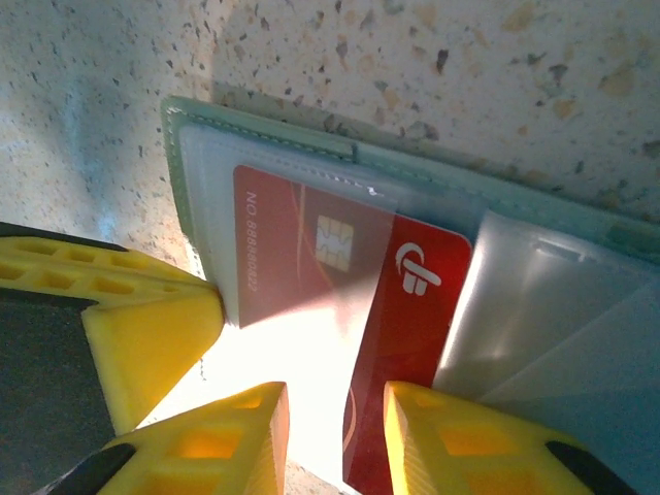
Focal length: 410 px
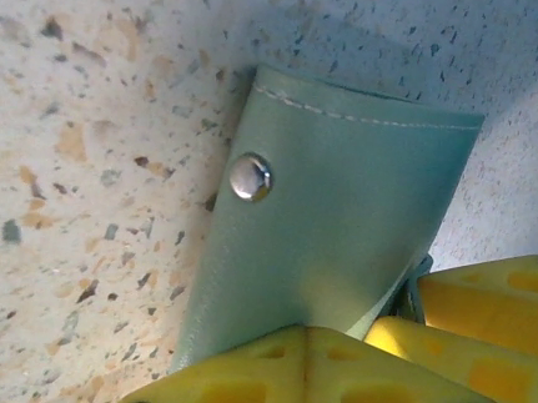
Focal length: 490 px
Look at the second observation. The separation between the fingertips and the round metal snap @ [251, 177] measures 0.043 m.
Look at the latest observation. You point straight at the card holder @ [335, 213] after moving 0.005 m to the right and 0.030 m up.
